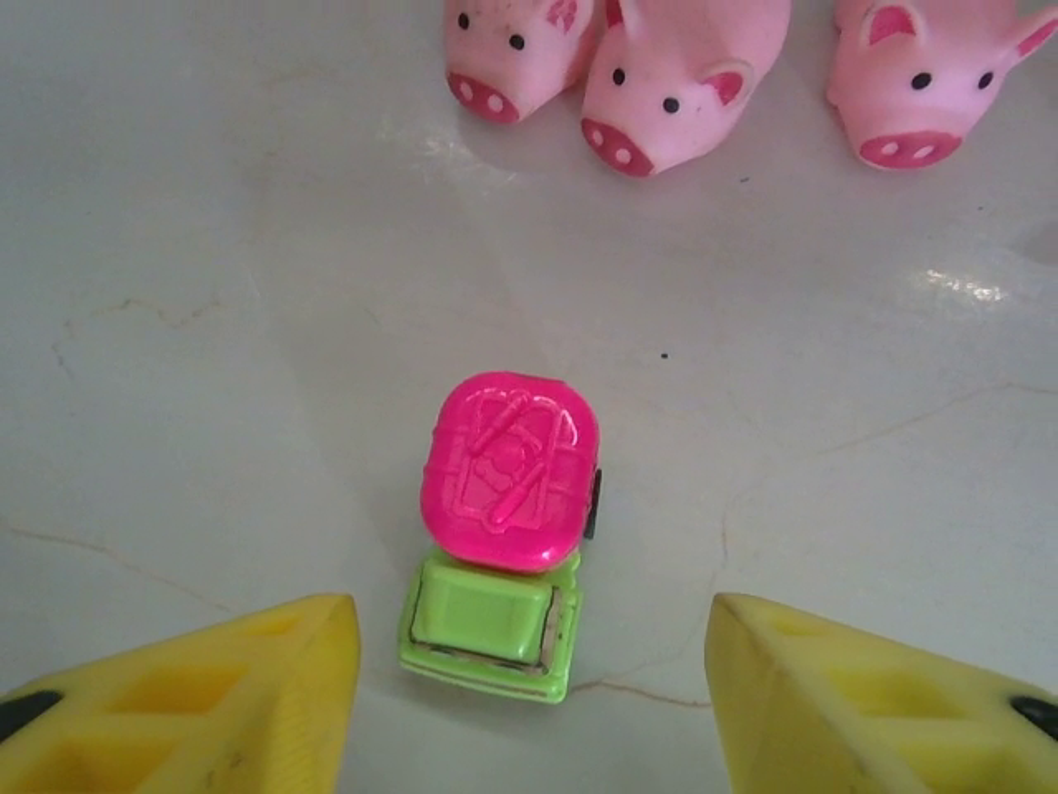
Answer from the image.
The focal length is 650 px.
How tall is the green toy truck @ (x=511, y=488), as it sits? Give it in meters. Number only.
0.034

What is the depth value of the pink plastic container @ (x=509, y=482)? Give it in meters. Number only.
0.092

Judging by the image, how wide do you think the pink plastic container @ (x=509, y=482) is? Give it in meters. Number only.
0.025

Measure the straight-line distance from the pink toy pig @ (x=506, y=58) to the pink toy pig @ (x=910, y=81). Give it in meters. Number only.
0.074

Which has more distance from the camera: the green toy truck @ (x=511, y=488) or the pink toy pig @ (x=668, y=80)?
pink toy pig

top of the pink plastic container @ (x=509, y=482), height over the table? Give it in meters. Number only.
0.034

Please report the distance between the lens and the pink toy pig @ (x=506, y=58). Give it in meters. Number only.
0.124

